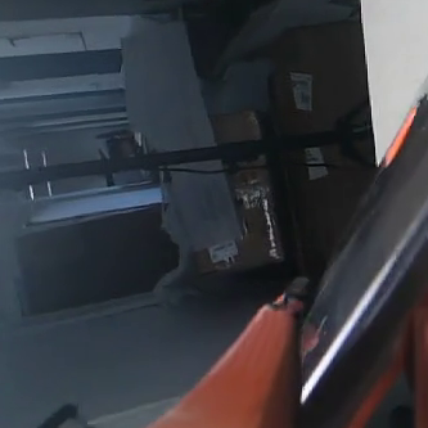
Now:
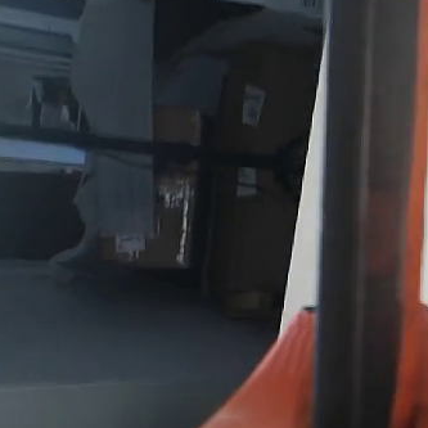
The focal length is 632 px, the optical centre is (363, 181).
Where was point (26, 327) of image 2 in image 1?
[149, 351]
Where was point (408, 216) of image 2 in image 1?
moved
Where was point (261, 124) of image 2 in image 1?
[315, 105]
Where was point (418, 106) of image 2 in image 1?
moved
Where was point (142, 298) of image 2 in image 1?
[247, 303]
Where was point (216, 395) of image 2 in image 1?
hidden
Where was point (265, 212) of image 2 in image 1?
[341, 190]
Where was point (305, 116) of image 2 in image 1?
[355, 87]
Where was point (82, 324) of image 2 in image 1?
[199, 338]
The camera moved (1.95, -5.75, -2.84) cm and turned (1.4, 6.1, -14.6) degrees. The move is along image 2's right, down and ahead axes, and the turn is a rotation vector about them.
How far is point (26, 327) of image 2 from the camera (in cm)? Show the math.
In image 1: (149, 351)
Lens distortion: too large to triangulate
Depth by eye ≈ 161.2 cm
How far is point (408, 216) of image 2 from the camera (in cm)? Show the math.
In image 1: it moved, so can't triangulate
Depth by eye ≈ 7.1 cm
